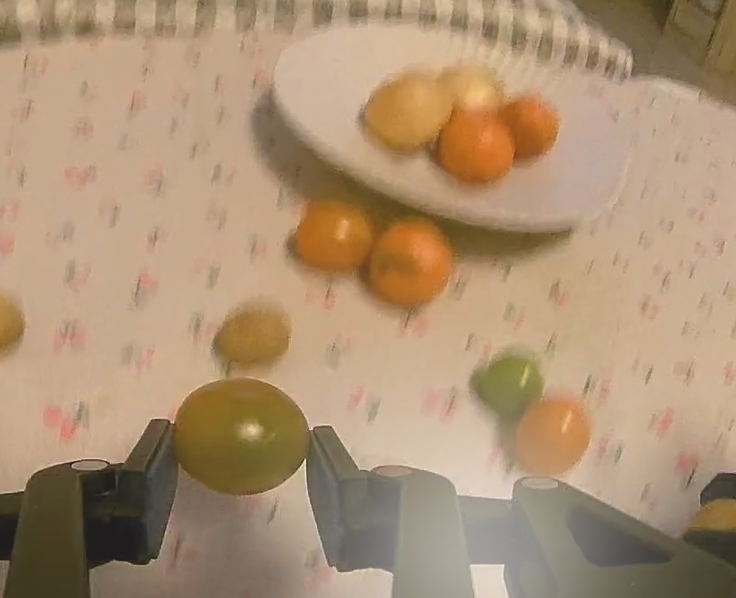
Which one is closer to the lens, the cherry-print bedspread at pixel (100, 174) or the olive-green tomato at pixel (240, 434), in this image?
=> the olive-green tomato
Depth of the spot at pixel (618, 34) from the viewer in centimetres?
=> approx. 182.2 centimeters
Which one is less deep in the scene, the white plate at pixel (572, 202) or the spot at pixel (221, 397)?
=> the spot at pixel (221, 397)
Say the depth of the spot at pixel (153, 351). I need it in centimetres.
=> approx. 25.9 centimeters
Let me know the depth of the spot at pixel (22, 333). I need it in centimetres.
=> approx. 24.6 centimeters
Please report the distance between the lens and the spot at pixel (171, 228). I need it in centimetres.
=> approx. 31.0 centimeters
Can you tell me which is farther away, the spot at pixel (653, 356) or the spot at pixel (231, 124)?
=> the spot at pixel (231, 124)
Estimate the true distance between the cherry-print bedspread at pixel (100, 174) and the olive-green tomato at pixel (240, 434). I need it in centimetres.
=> approx. 23.9 centimeters
